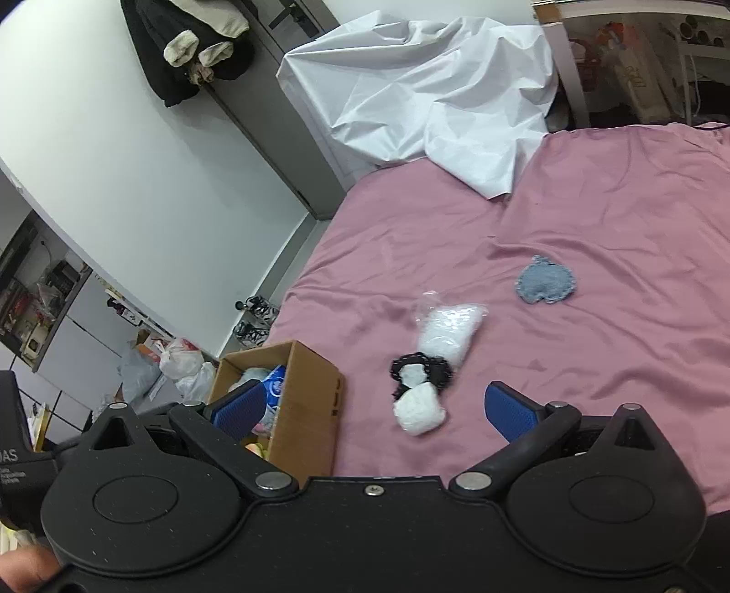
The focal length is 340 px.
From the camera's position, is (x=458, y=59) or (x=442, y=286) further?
(x=458, y=59)

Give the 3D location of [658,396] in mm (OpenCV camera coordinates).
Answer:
(220, 74, 187)

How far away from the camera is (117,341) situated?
183.9 cm

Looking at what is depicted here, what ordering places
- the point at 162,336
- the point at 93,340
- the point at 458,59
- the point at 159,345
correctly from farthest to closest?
1. the point at 93,340
2. the point at 162,336
3. the point at 159,345
4. the point at 458,59

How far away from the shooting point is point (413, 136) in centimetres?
62.5

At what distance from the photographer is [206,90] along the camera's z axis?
1183mm

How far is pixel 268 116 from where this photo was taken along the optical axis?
1258 millimetres

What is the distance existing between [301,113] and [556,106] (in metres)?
0.59

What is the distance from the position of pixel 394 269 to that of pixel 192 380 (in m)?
1.17

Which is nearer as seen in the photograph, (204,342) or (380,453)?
(380,453)

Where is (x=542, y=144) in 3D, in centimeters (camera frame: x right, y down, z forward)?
(25.6, -23.7, 43.5)

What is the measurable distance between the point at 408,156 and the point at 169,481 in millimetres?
661

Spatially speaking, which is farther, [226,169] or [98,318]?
[98,318]

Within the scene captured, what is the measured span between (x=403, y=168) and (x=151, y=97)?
1191 mm

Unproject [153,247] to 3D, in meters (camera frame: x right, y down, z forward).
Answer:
(-0.857, -0.205, 1.115)

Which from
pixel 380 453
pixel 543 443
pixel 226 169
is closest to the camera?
pixel 543 443

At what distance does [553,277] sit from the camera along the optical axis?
0.31 m

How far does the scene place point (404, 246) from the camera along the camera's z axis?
0.49 meters

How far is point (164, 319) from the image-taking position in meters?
1.18

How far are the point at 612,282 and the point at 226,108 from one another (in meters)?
1.60

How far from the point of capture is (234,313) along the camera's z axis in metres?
1.42

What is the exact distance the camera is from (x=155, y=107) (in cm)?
101.7

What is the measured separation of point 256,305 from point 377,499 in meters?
1.36
